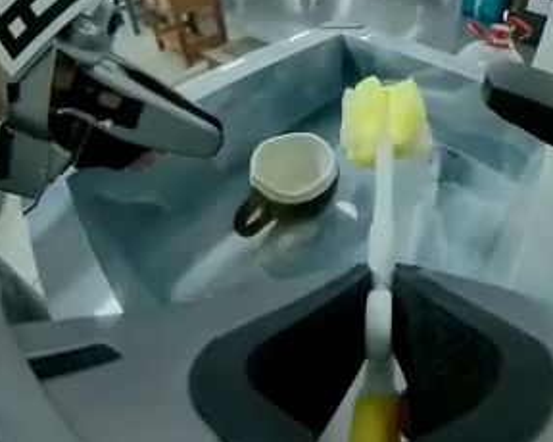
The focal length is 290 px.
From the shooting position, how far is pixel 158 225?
38.5 centimetres

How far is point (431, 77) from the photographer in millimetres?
317

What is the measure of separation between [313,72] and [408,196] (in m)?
0.23

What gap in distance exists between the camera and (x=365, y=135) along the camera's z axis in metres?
0.16

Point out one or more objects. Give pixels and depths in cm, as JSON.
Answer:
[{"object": "brush", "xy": [383, 131], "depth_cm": 15.4}]

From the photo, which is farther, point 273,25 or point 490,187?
point 273,25

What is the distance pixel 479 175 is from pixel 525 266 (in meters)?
0.25

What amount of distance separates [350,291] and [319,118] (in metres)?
0.40

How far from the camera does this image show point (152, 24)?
2098mm

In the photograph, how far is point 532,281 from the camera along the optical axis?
0.14 m

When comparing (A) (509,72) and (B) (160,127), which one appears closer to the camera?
(A) (509,72)

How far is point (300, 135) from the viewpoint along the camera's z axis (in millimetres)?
339

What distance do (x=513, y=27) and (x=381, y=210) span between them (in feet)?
2.98

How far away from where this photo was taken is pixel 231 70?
1.133 feet

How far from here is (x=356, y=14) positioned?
1.88 meters

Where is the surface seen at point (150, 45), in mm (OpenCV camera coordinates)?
(-1214, -1420, 2330)

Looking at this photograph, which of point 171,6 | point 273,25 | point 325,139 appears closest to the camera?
point 325,139

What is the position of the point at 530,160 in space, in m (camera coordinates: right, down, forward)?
(0.322, -0.057, 0.276)
